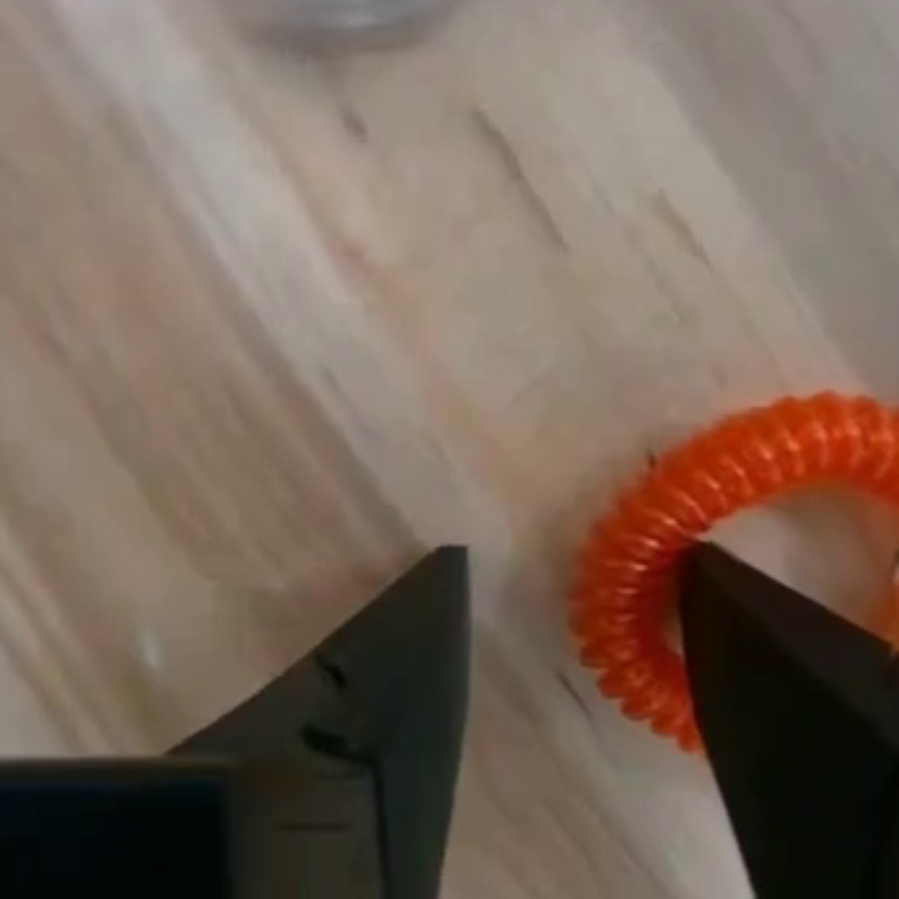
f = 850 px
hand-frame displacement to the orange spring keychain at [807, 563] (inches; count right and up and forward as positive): +1.0, +0.3, -0.4
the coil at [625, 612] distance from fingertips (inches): 0.5
